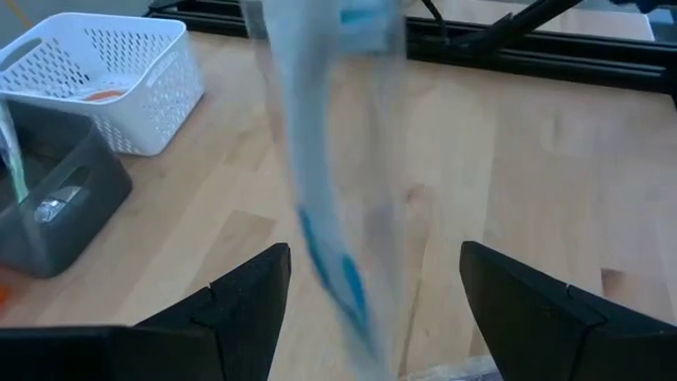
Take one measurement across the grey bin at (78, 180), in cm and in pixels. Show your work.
Physical size ~ 14.8 cm
Edges: (53, 275), (73, 115)
Size in the image = sqrt((73 - 53)**2 + (275 - 115)**2) = 161 px
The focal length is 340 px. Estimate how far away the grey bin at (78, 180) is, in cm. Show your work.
Distance = focal length * physical size / size in the image = 340 * 14.8 / 161 = 31.3 cm
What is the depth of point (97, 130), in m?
0.306
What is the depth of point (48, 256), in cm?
29.0
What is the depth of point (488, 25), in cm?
44.1
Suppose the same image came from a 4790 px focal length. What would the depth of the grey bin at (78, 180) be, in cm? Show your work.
Distance = focal length * physical size / size in the image = 4790 * 14.8 / 161 = 440.3 cm
